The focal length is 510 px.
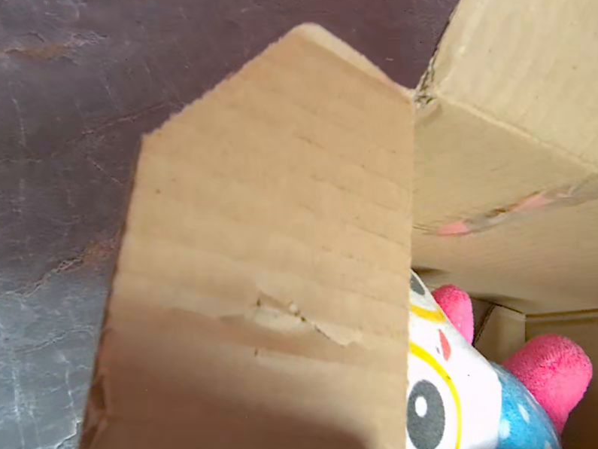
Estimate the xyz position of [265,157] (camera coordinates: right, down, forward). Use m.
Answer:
(-0.006, -0.011, 0.089)

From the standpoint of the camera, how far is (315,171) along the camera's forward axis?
9.5 cm

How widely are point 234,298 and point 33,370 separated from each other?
180 millimetres

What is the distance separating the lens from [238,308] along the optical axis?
81mm

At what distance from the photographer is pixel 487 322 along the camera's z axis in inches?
11.74

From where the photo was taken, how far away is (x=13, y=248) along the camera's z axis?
22.4 cm

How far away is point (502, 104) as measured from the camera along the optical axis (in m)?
0.13

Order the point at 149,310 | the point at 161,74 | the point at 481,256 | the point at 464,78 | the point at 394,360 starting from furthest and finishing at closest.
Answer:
the point at 161,74 > the point at 481,256 > the point at 464,78 > the point at 394,360 > the point at 149,310

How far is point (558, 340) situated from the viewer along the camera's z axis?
0.844ft

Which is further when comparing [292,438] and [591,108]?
[591,108]

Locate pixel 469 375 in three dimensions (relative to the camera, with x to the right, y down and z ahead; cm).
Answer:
(5.7, 4.8, 18.0)

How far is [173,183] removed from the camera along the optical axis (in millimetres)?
78

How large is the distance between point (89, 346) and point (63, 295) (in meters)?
0.03

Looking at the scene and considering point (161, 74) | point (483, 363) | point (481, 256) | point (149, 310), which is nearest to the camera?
point (149, 310)

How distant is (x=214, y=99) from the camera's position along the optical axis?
8.6cm

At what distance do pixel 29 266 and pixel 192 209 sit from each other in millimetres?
182

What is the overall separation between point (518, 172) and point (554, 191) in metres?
0.02

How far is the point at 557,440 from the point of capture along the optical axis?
24.3 centimetres

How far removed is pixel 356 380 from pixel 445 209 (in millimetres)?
104

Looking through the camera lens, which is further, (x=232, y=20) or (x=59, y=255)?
(x=232, y=20)

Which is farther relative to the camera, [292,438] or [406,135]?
[406,135]

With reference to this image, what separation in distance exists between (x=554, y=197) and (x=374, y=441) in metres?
0.11

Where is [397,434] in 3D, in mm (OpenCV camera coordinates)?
(17, 35, 94)
